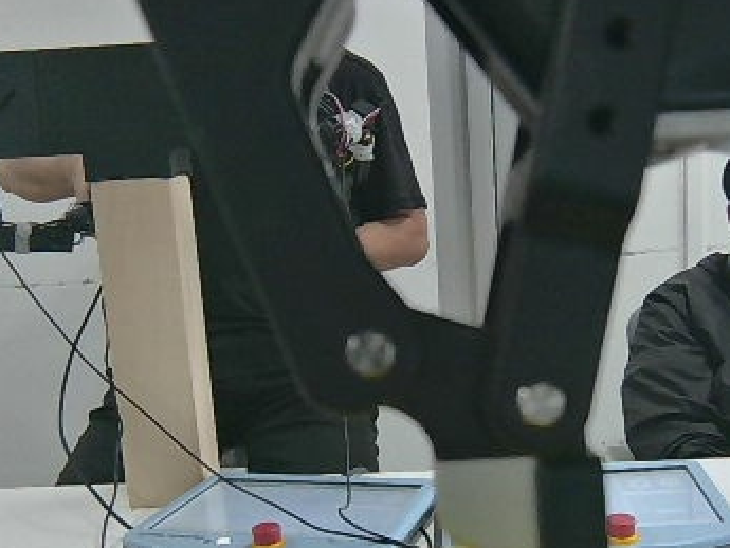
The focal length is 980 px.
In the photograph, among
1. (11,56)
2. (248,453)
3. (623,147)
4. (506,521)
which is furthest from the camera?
(248,453)

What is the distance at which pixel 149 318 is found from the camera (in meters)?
1.176

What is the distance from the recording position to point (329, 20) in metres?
0.116

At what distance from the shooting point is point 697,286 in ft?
5.339

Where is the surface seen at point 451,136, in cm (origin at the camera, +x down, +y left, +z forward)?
(-6.8, -4.3, 49.2)

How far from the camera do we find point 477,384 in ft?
0.357

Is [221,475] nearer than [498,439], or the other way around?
[498,439]

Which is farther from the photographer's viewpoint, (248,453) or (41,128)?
(248,453)

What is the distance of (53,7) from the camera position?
95.86 inches

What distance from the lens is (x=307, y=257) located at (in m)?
0.113

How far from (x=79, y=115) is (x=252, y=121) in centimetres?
108.9

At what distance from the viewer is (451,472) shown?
0.269 ft

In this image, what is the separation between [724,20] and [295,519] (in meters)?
0.986

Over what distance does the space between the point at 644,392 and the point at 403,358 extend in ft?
4.945

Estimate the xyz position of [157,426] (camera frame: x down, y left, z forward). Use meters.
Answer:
(0.183, 0.248, 1.188)

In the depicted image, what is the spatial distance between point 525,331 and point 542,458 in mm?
30

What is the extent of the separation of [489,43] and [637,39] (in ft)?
0.058

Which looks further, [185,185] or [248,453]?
[248,453]

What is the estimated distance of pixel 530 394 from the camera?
0.353 ft

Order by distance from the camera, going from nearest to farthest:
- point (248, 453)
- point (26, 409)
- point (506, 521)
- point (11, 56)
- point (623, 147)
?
point (506, 521), point (623, 147), point (11, 56), point (248, 453), point (26, 409)

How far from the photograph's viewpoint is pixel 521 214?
0.111 metres

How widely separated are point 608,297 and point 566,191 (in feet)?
0.043

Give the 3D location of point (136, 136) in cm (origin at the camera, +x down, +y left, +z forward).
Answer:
(-15.5, 25.8, 114.6)
